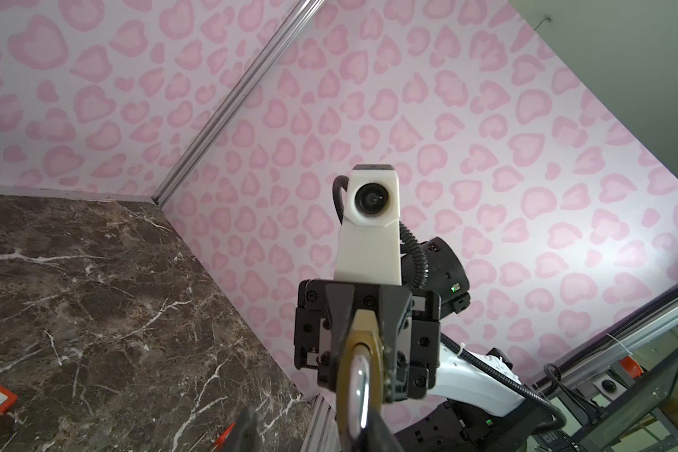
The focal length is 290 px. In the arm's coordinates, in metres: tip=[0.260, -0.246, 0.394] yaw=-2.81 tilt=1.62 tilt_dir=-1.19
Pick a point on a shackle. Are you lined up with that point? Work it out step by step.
Shackle: at (357, 391)
Spot straight below the gripper: below the picture
Gap right in the picture ≈ 0.003 m
Gap up in the picture ≈ 0.001 m
Picture right, in the arm's axes = (cos(yaw), sin(yaw)) = (cos(-2.81), sin(-2.81)) = (-0.946, -0.326)
Picture up, in the arm's axes = (-sin(yaw), cos(yaw)) = (0.326, -0.946)
Move = gap right × picture right + gap up × picture up = 0.003 × (-0.946, -0.326) + 0.001 × (0.326, -0.946) = (-0.003, -0.002) m
Target = tip + move = (0.260, -0.246) + (-0.003, -0.002) = (0.257, -0.248) m
Length of the move = √((-0.003)² + (-0.002)²) = 0.004 m
Lined up (within 0.02 m)? 0.004 < 0.02, so yes
